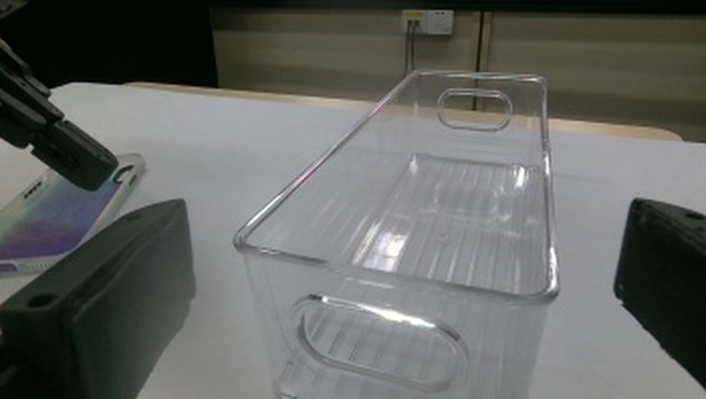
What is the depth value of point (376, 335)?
0.20m
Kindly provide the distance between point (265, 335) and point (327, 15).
1.53m
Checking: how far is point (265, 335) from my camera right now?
0.16m
